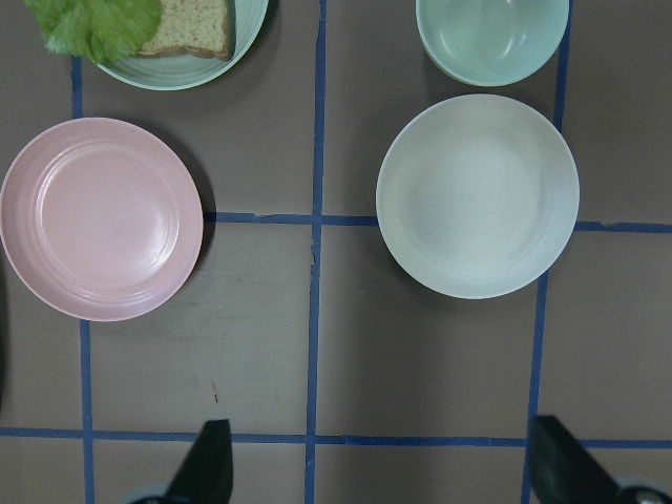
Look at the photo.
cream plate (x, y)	(479, 196)
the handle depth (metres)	handle not found
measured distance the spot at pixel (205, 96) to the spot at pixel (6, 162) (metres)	0.21
